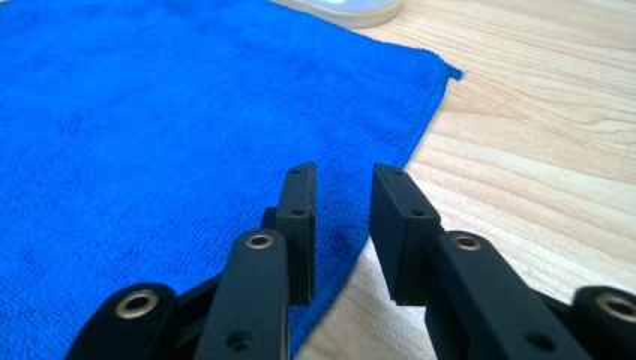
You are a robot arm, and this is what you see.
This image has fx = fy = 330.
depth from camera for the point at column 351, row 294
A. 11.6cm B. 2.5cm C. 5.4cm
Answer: A. 11.6cm
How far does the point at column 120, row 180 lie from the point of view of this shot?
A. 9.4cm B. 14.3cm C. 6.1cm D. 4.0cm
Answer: B. 14.3cm
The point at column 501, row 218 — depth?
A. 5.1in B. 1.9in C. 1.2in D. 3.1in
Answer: A. 5.1in
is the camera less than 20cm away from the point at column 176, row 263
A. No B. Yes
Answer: B. Yes
